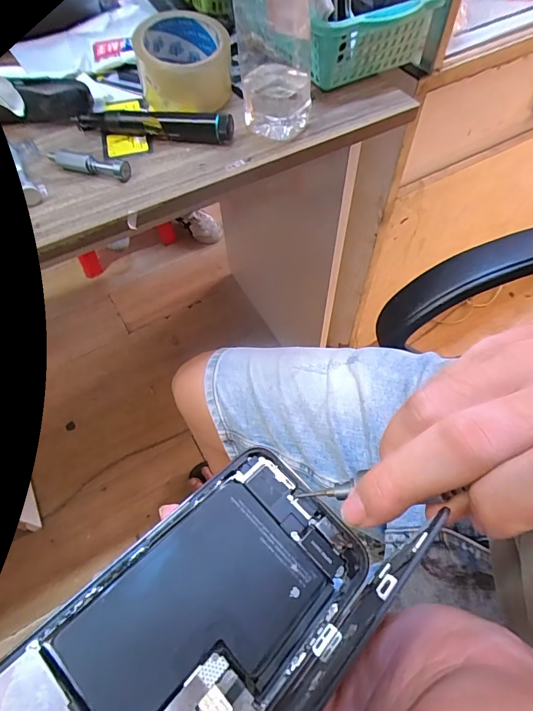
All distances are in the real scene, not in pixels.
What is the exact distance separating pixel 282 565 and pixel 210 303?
111.3 centimetres

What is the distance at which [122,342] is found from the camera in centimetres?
119.7

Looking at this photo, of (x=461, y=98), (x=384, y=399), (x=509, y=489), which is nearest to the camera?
(x=509, y=489)

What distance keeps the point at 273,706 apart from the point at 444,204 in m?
0.784

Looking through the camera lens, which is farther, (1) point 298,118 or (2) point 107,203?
(1) point 298,118

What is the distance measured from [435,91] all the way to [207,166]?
0.412 m

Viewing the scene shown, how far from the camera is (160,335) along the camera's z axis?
1.199m

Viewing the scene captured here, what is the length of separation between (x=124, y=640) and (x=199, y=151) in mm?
404

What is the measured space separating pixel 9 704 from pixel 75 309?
4.105 feet

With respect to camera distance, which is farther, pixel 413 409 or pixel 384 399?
pixel 384 399

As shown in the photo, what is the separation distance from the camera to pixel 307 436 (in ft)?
1.445

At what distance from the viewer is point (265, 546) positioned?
17.8cm

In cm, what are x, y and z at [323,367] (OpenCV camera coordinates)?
(6.3, 1.3, 45.1)

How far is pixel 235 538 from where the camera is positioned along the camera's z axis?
178 mm

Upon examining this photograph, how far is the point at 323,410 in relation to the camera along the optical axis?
43.1 cm

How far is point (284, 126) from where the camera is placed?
0.413 metres

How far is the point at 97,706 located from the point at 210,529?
0.220 feet

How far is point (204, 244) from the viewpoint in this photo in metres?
1.383

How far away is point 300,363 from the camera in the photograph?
1.523 ft

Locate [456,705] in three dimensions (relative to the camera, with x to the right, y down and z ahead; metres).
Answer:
(0.050, 0.092, 0.107)

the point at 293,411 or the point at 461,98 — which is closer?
the point at 293,411

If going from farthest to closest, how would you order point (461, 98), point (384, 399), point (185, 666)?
point (461, 98)
point (384, 399)
point (185, 666)

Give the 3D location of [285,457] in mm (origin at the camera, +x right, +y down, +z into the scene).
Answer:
(22, 115, 459)
